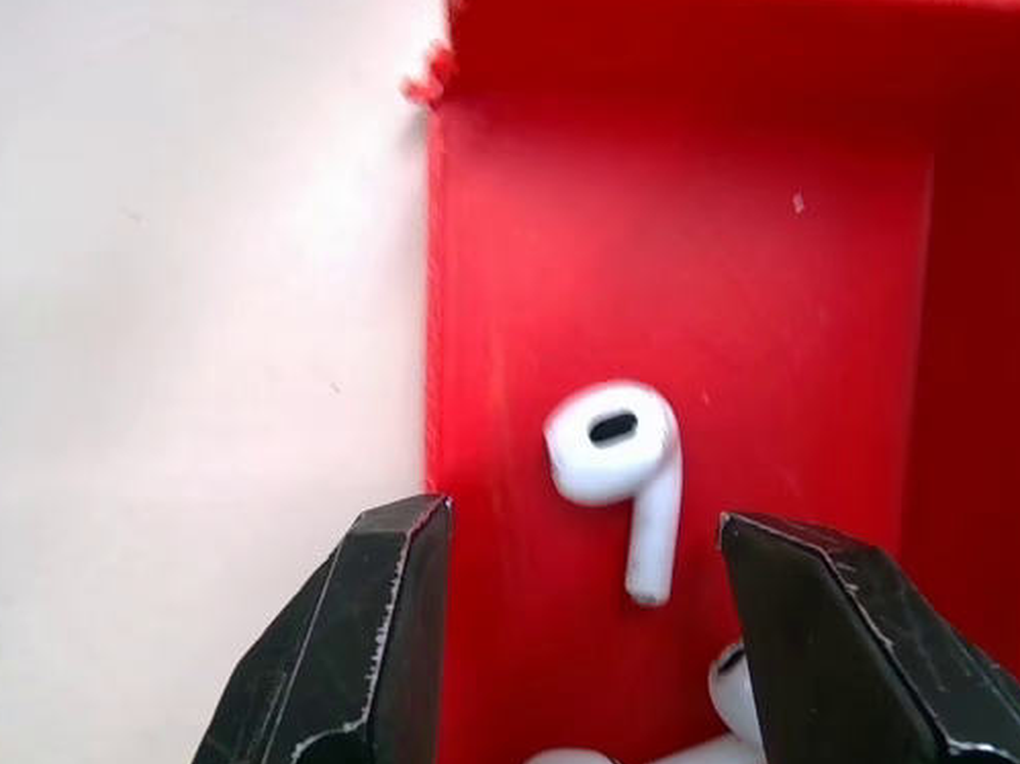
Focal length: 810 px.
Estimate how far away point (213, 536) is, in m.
0.122
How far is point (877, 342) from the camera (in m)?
0.123
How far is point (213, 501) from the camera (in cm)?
12.2
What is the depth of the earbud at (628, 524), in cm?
11.9
